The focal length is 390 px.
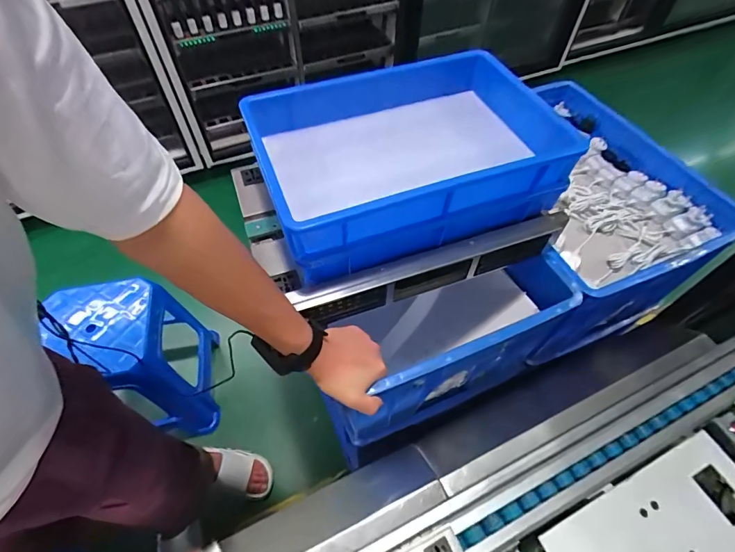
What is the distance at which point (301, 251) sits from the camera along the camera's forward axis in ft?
1.65

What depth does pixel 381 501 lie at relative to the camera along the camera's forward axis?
0.66 m

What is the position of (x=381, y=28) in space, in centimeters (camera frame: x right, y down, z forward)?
(6.2, -112.2, 178.2)

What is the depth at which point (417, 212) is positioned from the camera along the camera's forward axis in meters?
0.51

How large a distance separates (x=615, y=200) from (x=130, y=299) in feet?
3.92

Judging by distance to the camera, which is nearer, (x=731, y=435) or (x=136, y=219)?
(x=136, y=219)

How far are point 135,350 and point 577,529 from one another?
1.03 metres

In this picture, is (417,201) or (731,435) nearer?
(417,201)

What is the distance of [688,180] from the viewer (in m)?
0.79

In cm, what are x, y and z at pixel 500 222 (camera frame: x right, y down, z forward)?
(20.7, -8.4, 61.0)

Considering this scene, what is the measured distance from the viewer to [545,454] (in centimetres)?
68.4

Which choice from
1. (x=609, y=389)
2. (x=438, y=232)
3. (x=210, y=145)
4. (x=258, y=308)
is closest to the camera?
(x=258, y=308)

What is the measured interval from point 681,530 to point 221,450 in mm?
1129

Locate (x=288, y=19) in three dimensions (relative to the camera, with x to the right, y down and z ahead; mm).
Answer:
(-333, -1085, 1657)

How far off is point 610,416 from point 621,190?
46.4 centimetres

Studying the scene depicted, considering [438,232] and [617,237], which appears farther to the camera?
[617,237]

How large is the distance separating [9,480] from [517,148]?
2.677 feet

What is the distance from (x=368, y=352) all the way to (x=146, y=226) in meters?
0.32

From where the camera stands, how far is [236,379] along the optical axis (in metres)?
1.30

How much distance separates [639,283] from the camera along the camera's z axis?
635 mm

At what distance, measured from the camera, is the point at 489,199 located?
554 millimetres

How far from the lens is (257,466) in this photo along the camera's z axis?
1189mm

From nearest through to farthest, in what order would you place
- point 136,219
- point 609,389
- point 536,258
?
point 136,219, point 536,258, point 609,389
